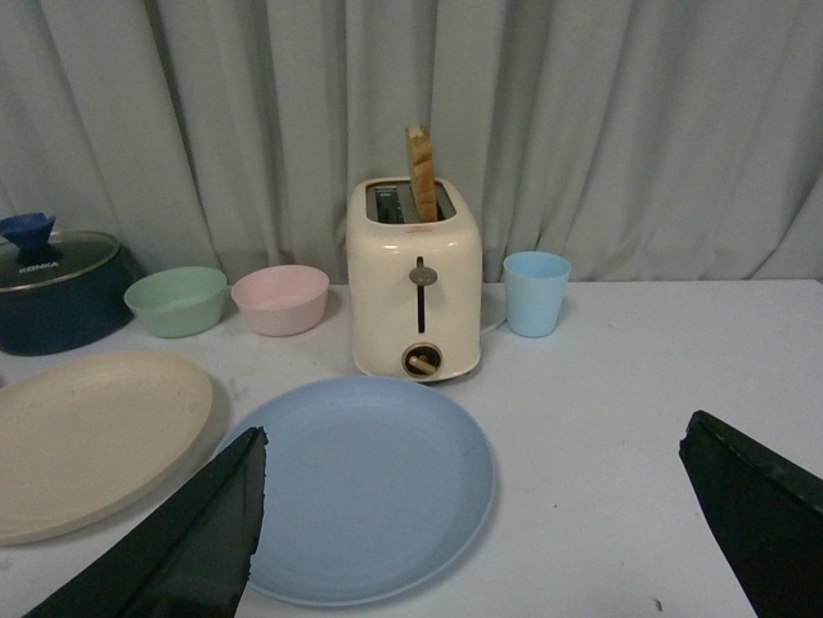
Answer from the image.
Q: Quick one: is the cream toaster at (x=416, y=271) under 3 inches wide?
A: No.
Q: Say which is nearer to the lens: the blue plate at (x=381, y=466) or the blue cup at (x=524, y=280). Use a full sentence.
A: Of the blue plate at (x=381, y=466) and the blue cup at (x=524, y=280), the shallower in depth is the blue plate.
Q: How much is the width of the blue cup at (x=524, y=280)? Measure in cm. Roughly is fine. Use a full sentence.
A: Side to side, the width of the blue cup at (x=524, y=280) is about 7 centimetres.
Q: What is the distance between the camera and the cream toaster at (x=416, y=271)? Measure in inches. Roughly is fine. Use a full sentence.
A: The camera sees the cream toaster at (x=416, y=271) at a depth of 18 inches.
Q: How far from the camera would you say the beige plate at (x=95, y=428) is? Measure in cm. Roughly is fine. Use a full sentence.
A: Measured from the camera, the beige plate at (x=95, y=428) is 48 centimetres away.
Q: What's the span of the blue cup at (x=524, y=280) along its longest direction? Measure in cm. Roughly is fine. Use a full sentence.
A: Along its longest axis, the blue cup at (x=524, y=280) measures 11 centimetres.
